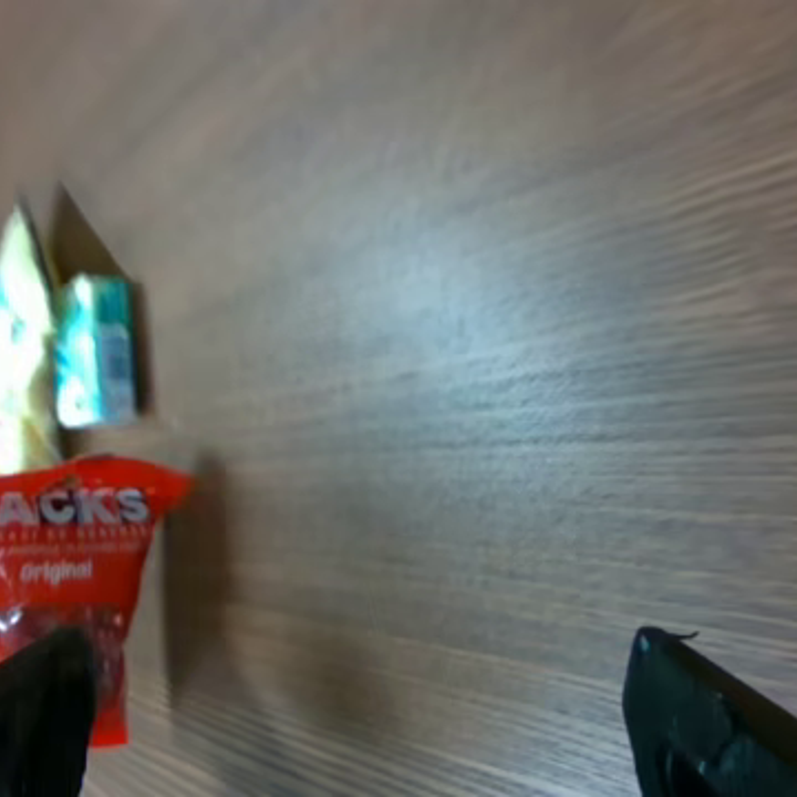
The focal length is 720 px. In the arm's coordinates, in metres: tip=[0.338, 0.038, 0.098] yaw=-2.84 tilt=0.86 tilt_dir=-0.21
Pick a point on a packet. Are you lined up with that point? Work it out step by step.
Packet: at (45, 530)
Going straight down, the gripper lands at: (688, 529)
Offset right in the picture ≈ -0.207 m
Offset up in the picture ≈ -0.025 m
Picture right, in the arm's axes = (cos(yaw), sin(yaw)) = (cos(-2.84), sin(-2.84)) = (-0.955, -0.297)
Picture up, in the arm's axes = (-sin(yaw), cos(yaw)) = (0.297, -0.955)
Move = offset right × picture right + offset up × picture up = -0.207 × (-0.955, -0.297) + (-0.025) × (0.297, -0.955) = (0.190, 0.085) m
Goal = tip + move = (0.338, 0.038) + (0.190, 0.085) = (0.528, 0.123) m
Distance to move = √(0.190² + 0.085²) = 0.208 m
Lined up (within 0.02 m)? 0.208 ≥ 0.02, so no
